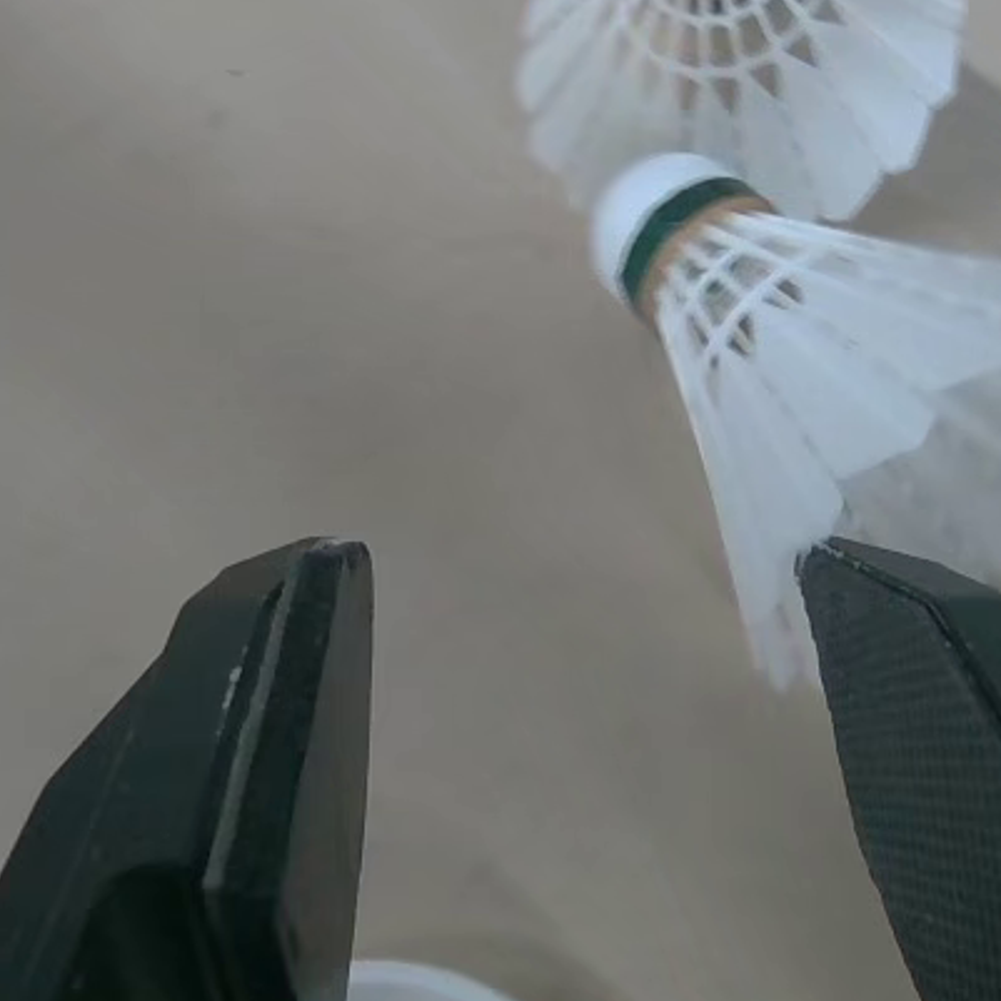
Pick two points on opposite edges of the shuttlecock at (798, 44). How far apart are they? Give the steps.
Physical span ≈ 6.6 cm
Edges: (525, 44), (957, 44)
Span in the image = 957 - 525 = 432 px
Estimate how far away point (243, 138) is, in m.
0.192
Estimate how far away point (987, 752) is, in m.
0.066
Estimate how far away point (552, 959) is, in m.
0.116
